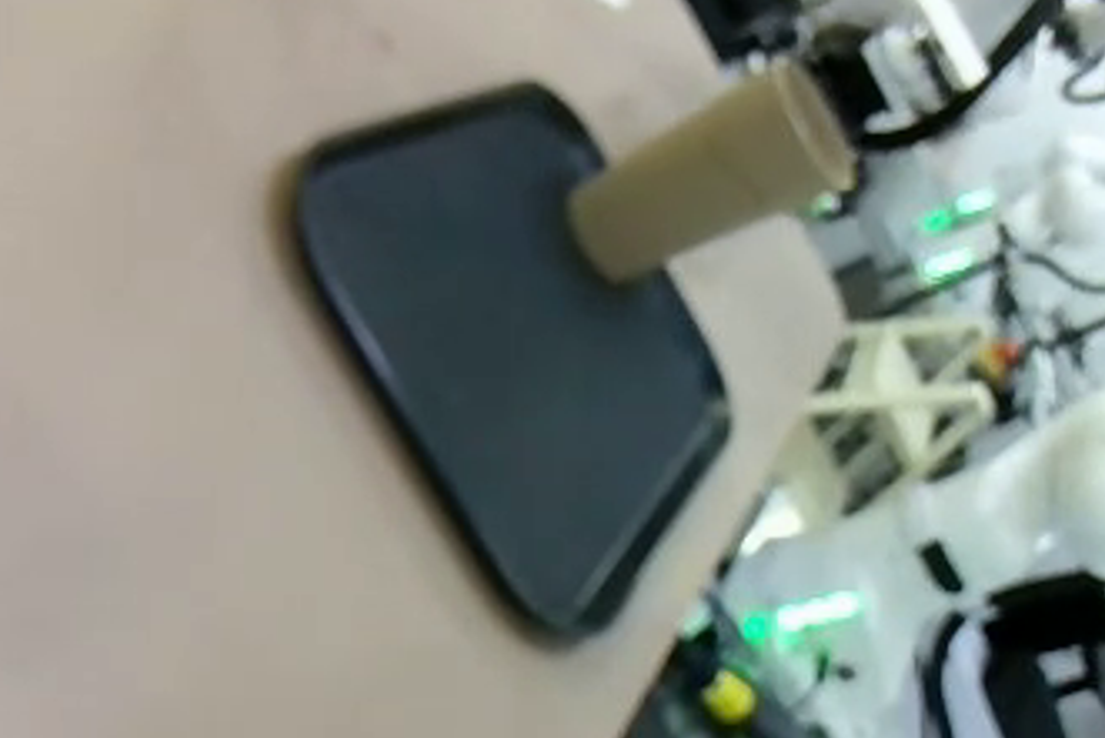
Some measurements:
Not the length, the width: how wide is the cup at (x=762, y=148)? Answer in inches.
2.6

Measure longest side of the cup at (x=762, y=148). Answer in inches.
6.8

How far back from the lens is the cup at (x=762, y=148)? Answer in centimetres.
66.9

